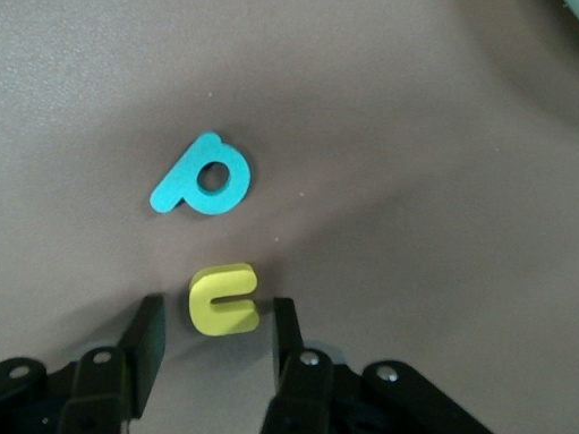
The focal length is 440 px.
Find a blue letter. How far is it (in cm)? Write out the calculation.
Pixel: (180, 185)
Edge pixels: (176, 163), (230, 207)
Size in pixels = √((230 - 176)² + (207 - 163)²) = 70 px
True size ≈ 2.3 cm
Distance = focal length · true size / size in pixels = 440 · 2.3 / 70 = 14.5 cm
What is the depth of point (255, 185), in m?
0.156
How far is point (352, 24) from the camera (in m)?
0.153
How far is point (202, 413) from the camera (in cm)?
16.5
